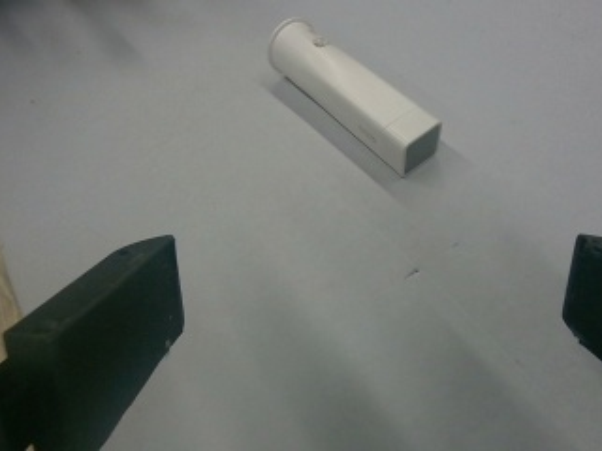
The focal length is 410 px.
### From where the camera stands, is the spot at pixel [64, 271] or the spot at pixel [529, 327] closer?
The spot at pixel [529, 327] is closer.

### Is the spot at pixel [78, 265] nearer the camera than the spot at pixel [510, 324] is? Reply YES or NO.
NO

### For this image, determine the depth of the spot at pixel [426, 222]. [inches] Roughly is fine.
Approximately 6in.

